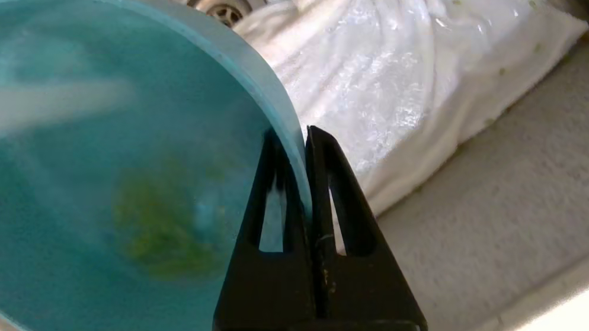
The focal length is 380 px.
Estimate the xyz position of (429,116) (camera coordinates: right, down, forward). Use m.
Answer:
(0.141, -0.052, 0.412)

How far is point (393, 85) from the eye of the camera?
1.334 feet

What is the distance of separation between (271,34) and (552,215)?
0.290 metres

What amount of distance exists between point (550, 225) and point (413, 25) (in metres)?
0.226

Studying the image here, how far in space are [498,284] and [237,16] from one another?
14.08 inches

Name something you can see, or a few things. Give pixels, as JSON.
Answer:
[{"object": "teal bowl", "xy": [60, 177]}]

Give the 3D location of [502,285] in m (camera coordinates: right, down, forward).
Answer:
(0.137, 0.079, 0.265)

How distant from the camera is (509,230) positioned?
29.3 cm

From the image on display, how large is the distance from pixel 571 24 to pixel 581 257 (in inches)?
10.05

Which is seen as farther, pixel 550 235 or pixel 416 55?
pixel 416 55

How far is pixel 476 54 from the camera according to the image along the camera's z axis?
0.395 meters

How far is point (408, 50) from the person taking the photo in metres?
0.398

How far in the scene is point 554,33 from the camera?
1.255 feet

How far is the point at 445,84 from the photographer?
1.324 feet

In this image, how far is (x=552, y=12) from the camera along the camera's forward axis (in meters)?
0.381

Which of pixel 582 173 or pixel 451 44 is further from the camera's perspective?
pixel 451 44

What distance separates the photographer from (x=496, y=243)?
295mm
